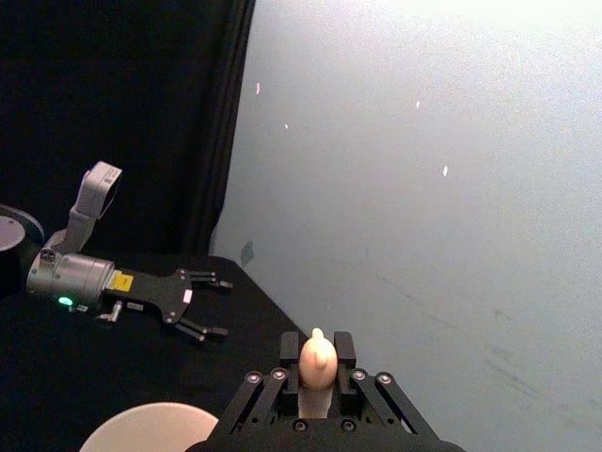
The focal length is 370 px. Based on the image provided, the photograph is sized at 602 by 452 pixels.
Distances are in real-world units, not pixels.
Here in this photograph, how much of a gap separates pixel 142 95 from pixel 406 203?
2.385ft

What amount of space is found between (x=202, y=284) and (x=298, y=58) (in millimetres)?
560

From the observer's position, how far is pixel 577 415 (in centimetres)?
35.4

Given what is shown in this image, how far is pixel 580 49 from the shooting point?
1.224ft

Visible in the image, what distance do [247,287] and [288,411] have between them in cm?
72.5

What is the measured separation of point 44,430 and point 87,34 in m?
0.794

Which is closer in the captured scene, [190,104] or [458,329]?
[458,329]

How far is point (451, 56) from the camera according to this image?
49.6 centimetres

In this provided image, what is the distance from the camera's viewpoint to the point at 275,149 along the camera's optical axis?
0.864m

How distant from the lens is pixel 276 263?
0.826 m

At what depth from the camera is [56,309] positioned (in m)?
0.597

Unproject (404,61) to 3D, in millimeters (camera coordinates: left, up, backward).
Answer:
(-162, 251, -562)

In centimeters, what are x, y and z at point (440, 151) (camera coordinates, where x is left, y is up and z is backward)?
(-19.2, 10.2, -50.1)

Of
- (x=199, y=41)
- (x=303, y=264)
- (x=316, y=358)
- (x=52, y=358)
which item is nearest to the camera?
(x=316, y=358)

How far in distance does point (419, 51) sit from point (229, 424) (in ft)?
1.873

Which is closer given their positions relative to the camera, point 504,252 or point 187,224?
point 504,252

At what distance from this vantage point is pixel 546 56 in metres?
0.398

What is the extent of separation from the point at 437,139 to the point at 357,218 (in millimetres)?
184

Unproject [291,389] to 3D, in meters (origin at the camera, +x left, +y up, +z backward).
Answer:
(0.003, -0.058, -0.131)

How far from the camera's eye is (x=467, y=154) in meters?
0.468

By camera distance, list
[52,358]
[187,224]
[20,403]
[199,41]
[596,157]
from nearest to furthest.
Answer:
[596,157]
[20,403]
[52,358]
[199,41]
[187,224]

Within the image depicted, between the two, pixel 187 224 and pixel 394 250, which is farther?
pixel 187 224

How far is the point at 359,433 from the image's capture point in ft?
0.317
